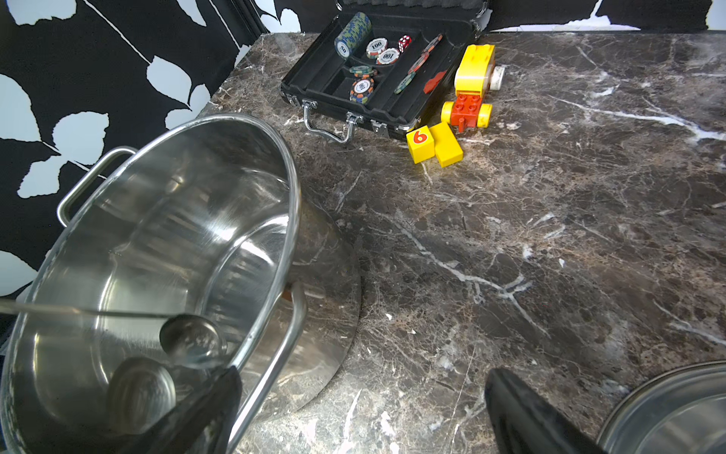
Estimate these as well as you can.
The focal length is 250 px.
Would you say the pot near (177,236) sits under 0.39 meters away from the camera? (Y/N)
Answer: Y
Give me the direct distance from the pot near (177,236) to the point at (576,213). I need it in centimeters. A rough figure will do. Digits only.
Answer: 45
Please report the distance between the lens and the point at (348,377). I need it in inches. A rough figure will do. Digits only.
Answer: 11
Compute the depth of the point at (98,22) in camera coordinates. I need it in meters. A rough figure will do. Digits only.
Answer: 0.46
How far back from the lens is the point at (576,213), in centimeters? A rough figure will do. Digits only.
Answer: 27
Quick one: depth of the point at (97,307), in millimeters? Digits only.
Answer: 256
